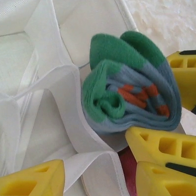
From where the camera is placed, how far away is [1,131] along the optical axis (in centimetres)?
18.8

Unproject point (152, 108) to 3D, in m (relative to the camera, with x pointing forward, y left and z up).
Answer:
(0.150, -0.042, -0.008)

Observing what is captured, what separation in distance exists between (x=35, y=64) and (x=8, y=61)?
0.093 feet

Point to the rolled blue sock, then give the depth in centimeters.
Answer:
(130, 94), 14.4 centimeters

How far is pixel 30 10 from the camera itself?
0.621 ft

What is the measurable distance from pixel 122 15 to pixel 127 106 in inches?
3.97

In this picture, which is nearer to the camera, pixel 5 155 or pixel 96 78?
pixel 96 78

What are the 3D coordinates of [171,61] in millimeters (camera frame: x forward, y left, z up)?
(161, -61, 31)

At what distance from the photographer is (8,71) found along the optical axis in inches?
8.02

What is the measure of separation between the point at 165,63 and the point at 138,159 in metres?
0.068

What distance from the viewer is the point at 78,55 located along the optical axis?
250 mm

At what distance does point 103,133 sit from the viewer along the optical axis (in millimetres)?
149

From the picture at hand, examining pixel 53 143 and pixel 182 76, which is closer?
pixel 182 76

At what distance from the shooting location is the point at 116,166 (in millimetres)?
152

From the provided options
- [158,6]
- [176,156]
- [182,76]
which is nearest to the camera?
[176,156]

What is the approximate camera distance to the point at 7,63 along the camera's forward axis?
0.205 m

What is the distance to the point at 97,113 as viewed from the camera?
0.418 feet

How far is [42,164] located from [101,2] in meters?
0.175
